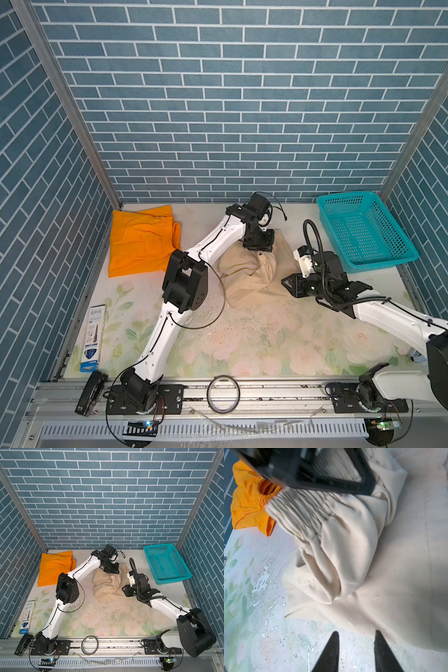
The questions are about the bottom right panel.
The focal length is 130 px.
Query: How far into the scene is the hem at pixel 405,638, counting from the camera in cm? A rough figure will do.
Result: 14 cm
Query: Is distance camera to pixel 315,509 smaller than 24 cm? (Y/N)
Result: Y
Query: What's the range from the camera to pixel 426,521 in cm? A rough figure will do.
Result: 15 cm
Query: Pixel 339,467 and pixel 247,580: which one is nearer to the camera?
Result: pixel 339,467
